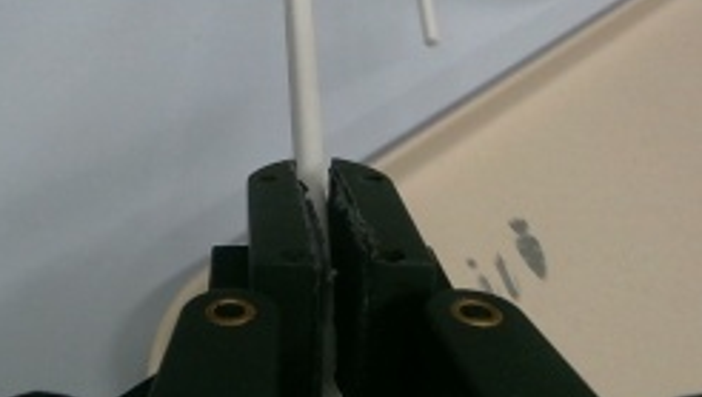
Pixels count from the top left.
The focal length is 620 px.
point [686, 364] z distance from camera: 208 mm
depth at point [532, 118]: 236 mm
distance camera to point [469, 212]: 212 mm
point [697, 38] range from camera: 279 mm
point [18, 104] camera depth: 190 mm
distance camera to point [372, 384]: 77 mm
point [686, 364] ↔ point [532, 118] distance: 92 mm
